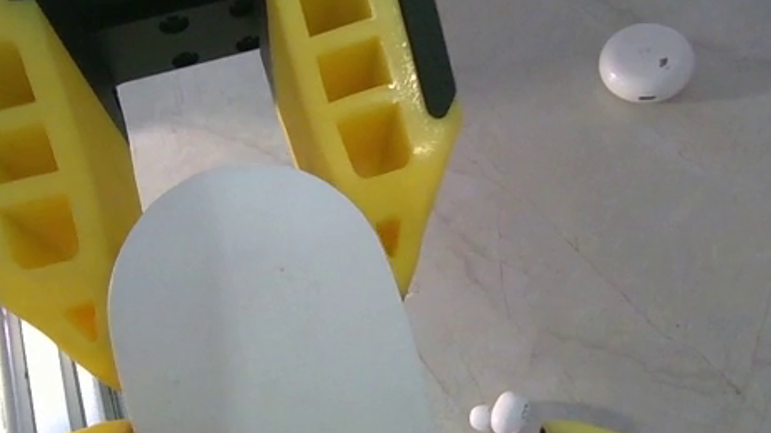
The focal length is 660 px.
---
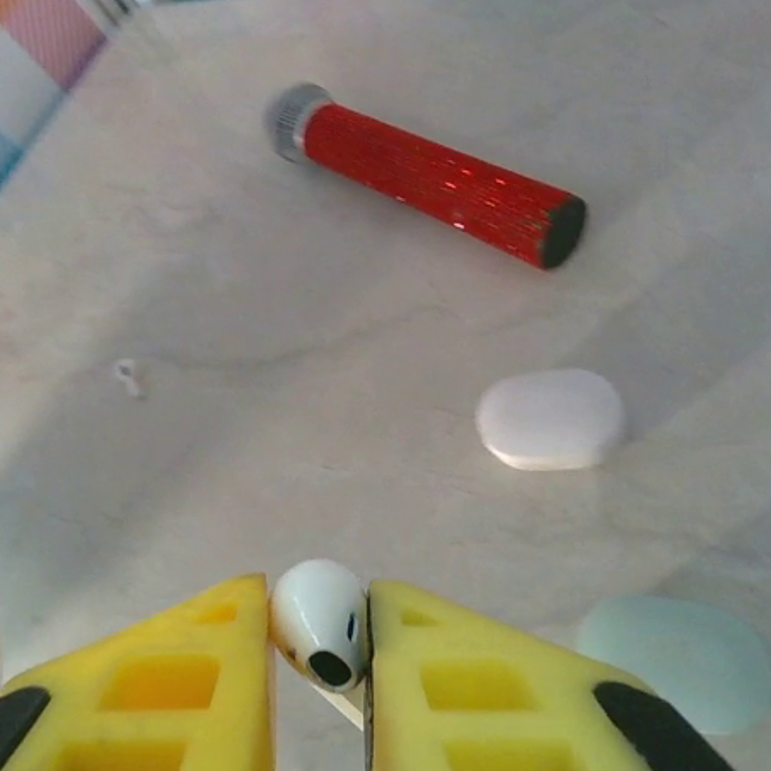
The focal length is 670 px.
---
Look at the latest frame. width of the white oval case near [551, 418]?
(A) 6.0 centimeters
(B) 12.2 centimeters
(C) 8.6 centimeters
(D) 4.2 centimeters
A
